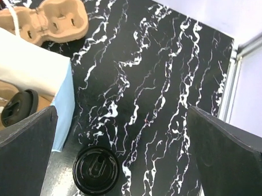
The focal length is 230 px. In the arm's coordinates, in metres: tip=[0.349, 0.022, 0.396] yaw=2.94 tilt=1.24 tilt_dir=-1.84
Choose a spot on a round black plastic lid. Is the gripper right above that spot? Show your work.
Round black plastic lid: pixel (96, 169)
Going straight down, the gripper lands at: (92, 147)
Offset right in the image ≈ 0.011 m
Offset up in the image ≈ -0.042 m
Image right, in the arm's axes = (cos(yaw), sin(yaw)) = (cos(2.94), sin(2.94)) = (-0.980, 0.200)
Image up, in the arm's axes = (-sin(yaw), cos(yaw)) = (-0.200, -0.980)
Move = offset right × image right + offset up × image up = 0.011 × (-0.980, 0.200) + (-0.042) × (-0.200, -0.980) = (-0.002, 0.043) m
Goal = tip + move = (0.349, 0.022) + (-0.002, 0.043) = (0.347, 0.065) m
Length of the move = √((-0.002)² + 0.043²) = 0.043 m
Lined up (within 0.02 m)? 0.043 ≥ 0.02, so no
